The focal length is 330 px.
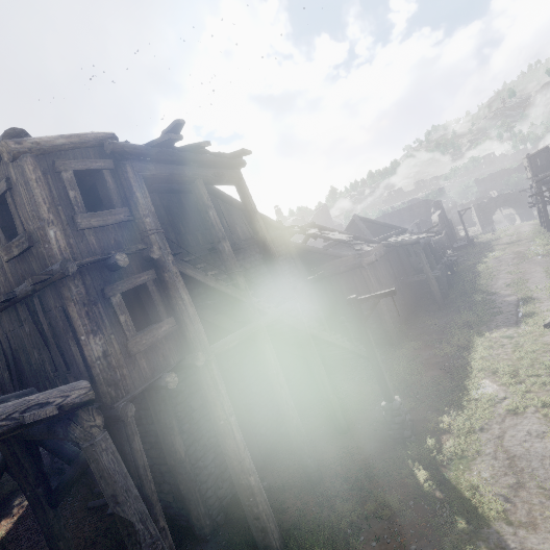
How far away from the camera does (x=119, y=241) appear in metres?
7.74

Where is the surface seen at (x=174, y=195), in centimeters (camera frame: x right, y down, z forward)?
(-363, -293, 1213)

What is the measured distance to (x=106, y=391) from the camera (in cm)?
651

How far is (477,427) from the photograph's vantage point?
981 cm

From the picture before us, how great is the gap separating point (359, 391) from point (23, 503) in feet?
42.8

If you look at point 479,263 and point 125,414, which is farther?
point 479,263

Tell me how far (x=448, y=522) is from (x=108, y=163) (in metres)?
11.1

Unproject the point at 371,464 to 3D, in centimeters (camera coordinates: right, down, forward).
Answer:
(291, 563, 1020)

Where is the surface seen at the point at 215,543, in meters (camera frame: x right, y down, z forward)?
(-1.54, 6.96, 9.15)

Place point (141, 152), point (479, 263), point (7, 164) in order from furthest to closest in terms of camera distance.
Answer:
point (479, 263)
point (141, 152)
point (7, 164)

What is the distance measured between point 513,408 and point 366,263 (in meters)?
10.6

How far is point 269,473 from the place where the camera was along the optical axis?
36.9 ft

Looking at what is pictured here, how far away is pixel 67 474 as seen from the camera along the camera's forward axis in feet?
26.0

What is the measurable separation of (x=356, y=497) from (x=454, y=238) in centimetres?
4353

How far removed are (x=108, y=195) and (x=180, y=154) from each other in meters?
2.56

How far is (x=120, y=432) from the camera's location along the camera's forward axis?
21.3 ft

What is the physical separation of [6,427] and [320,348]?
11480mm

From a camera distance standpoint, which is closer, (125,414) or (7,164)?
(125,414)

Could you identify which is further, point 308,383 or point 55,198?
point 308,383

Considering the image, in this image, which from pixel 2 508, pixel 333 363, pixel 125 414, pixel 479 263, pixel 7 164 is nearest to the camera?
pixel 125 414

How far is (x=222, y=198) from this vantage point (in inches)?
558

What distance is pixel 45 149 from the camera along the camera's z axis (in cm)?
690

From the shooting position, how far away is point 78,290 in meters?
6.61
